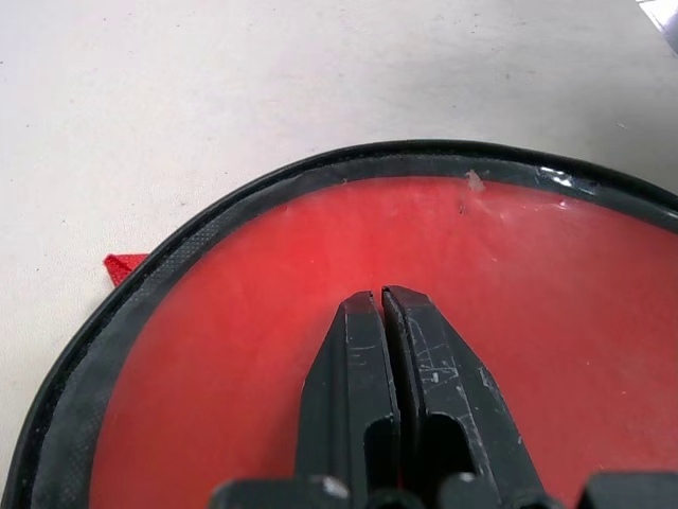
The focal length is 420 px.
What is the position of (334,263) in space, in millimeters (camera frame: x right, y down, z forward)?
(-1, 2, 117)

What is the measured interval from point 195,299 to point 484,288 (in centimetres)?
7.7

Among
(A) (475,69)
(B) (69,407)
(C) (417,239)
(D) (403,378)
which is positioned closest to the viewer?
(D) (403,378)

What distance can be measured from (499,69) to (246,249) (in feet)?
0.489

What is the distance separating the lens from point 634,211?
13.1 centimetres

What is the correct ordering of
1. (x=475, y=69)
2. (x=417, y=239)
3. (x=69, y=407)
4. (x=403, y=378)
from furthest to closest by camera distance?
(x=475, y=69) → (x=417, y=239) → (x=69, y=407) → (x=403, y=378)

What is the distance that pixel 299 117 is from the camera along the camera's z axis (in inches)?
6.86

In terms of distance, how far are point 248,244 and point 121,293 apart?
0.035m

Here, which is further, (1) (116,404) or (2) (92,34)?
(2) (92,34)

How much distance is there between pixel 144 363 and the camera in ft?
0.320

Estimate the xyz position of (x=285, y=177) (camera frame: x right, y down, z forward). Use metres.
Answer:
(-0.017, -0.025, 0.132)

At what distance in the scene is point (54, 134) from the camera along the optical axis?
0.168m

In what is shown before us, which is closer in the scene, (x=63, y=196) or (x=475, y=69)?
(x=63, y=196)

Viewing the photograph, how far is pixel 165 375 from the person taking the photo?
9.7cm

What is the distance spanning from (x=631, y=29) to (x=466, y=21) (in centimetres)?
7.9

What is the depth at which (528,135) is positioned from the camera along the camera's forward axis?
0.545 feet

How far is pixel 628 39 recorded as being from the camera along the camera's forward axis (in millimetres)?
198

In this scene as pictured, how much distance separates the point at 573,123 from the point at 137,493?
190 millimetres

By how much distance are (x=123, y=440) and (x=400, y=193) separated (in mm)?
98

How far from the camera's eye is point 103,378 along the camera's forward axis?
0.094 metres

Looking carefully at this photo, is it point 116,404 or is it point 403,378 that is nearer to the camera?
point 403,378

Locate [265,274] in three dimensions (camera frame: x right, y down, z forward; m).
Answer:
(-0.020, 0.005, 0.113)

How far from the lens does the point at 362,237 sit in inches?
4.81
